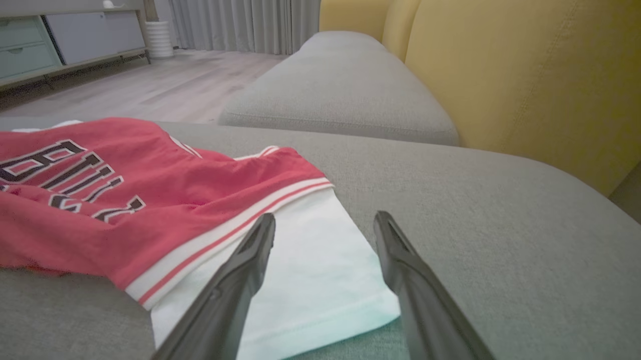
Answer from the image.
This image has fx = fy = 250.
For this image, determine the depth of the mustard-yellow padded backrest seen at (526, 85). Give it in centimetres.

41.8 centimetres

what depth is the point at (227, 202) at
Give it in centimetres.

18.7 centimetres

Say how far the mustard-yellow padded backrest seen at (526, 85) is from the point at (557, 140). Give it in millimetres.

116 millimetres

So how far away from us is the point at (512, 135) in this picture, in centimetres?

46.1 centimetres

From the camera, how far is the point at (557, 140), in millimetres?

431 millimetres

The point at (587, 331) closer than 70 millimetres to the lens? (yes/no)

no

